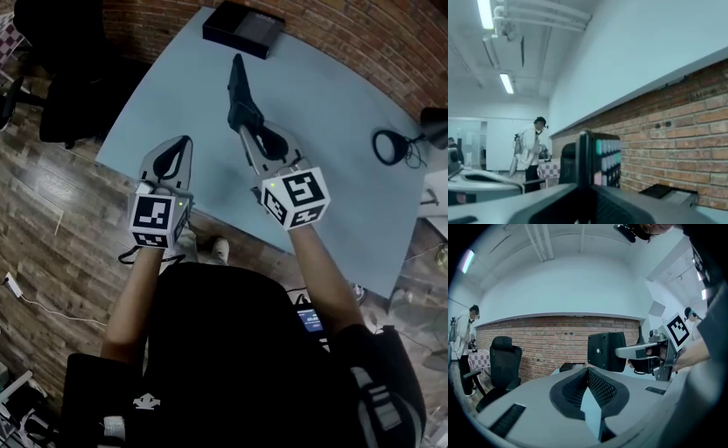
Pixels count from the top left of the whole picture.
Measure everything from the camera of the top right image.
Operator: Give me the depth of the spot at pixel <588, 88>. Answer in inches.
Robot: 50.6 in
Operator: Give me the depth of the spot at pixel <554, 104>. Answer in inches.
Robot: 125.2 in
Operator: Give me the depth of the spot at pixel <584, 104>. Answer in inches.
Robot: 51.8 in
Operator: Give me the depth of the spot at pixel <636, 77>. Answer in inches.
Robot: 26.5 in
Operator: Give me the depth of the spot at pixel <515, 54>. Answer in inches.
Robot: 75.4 in
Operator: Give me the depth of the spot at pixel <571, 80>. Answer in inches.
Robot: 73.8 in
